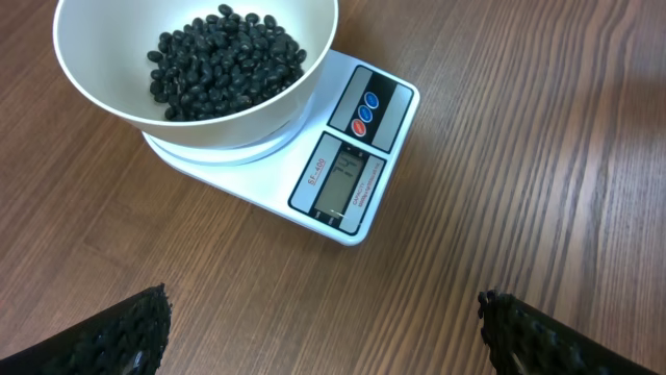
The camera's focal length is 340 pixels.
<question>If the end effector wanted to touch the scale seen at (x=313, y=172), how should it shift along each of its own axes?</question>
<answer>Left by 1.5 centimeters / down by 2.9 centimeters / forward by 16.5 centimeters.</answer>
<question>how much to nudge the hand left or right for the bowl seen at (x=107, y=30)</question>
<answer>Left by 15.5 centimeters.</answer>
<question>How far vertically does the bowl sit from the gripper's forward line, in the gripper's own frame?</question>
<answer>Up by 6.9 centimeters.</answer>
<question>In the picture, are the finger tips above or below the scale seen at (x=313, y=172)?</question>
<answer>Below.</answer>
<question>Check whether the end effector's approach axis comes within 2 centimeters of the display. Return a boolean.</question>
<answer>False</answer>
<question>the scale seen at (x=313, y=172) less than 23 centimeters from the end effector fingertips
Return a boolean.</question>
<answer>True</answer>
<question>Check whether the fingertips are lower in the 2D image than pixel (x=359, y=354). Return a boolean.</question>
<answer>False.</answer>
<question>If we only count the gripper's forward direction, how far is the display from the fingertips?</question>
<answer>17.2 centimeters.</answer>
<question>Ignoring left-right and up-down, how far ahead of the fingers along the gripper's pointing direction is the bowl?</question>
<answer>18.3 centimeters.</answer>
